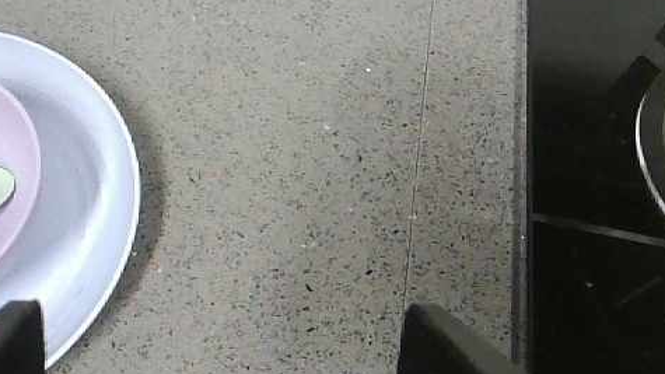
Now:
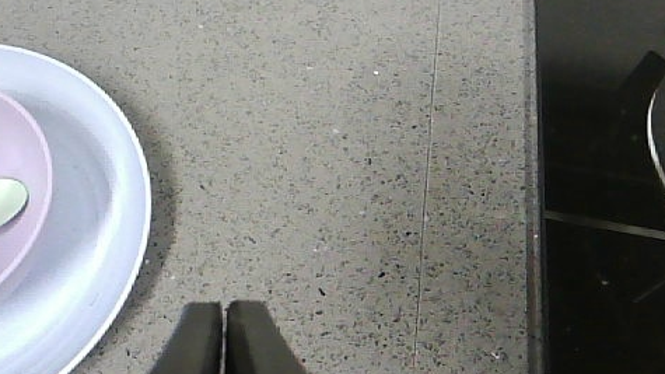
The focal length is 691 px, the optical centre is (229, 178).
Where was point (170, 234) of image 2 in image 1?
[158, 227]
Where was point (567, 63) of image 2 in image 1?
[558, 66]
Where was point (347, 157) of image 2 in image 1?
[338, 154]
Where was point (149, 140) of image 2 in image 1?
[138, 132]
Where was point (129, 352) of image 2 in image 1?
[114, 344]
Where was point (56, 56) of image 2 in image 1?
[47, 44]
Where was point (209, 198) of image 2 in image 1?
[198, 191]
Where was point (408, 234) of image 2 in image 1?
[395, 232]
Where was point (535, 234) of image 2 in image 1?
[522, 235]
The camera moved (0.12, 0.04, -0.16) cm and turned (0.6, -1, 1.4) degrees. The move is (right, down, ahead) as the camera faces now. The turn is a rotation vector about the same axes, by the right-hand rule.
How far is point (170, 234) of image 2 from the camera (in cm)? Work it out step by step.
Same point in image 1: (158, 227)
Lens distortion: small
With the camera's turn undone = (158, 227) rotated by (-0.6, 1, -1.4) degrees = (171, 236)
Disparity in y = 236 - 234 = 2 px, too small to triangulate
Depth: about 36.1 cm
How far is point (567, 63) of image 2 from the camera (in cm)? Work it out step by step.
Same point in image 1: (558, 66)
Lens distortion: small
With the camera's turn undone = (558, 66) rotated by (-0.6, 1, -1.4) degrees = (570, 64)
Disparity in x = 570 - 567 = 3 px, too small to triangulate
Depth: about 42.2 cm
